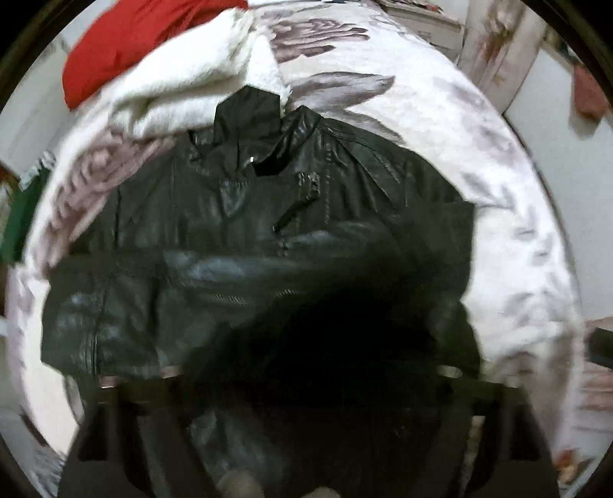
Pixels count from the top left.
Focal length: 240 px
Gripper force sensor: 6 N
(1) depth of the white fleecy garment @ (199, 84)
Answer in inches.
Solution: 8.0 inches
(2) Let me know the depth of the point at (164, 102). Answer in inches.
Solution: 8.5 inches
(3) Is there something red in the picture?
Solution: Yes, at the top left
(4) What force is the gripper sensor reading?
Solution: 6 N
(5) how far away is the white fleecy garment @ (199, 84) from the point at (293, 74)
Answer in inches.
Solution: 5.7 inches
(6) Looking at this photo, what's the depth of the point at (201, 111) (inches)?
Solution: 9.0 inches
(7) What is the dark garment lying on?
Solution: A floral-patterned cover
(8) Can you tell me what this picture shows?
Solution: A black leather-look jacket is spread on a pale floral cover, with white and red fabric behind it and the dark gripper at the bottom edge.
